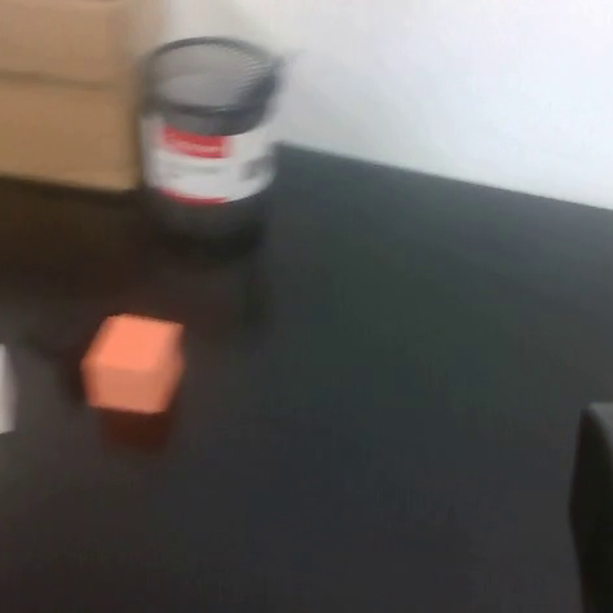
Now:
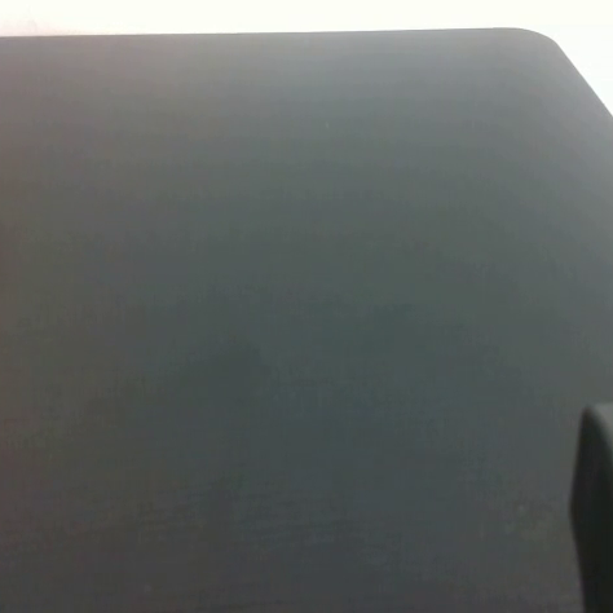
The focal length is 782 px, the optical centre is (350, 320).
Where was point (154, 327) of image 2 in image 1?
[357, 551]
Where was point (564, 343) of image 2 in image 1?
out of view
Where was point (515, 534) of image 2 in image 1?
out of view
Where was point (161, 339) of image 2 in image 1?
[361, 565]
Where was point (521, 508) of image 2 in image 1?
out of view
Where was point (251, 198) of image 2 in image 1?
[452, 423]
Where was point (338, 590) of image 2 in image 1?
out of view
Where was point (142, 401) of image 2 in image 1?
out of view
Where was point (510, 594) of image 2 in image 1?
out of view
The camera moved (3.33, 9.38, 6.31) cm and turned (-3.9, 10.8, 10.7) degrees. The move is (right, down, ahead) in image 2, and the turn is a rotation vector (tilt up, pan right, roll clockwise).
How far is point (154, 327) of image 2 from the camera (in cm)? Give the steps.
In image 1: (357, 551)
Lens distortion: small
Corrected for the turn = (357, 551) rotated by (3.9, -10.8, -10.7) degrees = (248, 505)
Parallax in y = 505 - 327 = 178 px
Pixels from centre = 505 - 320 = 185 px
Depth = (focal length * move down - pixels from centre * move ahead) / parallax = (782 * 9.38 - 185 * 6.31) / 178 = (7335.16 - 1167.35) / 178 = 6167.81 / 178 = 34.7 cm
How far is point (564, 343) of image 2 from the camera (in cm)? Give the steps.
In image 1: out of view, so can't triangulate
Estimated depth ≈ 35.5 cm
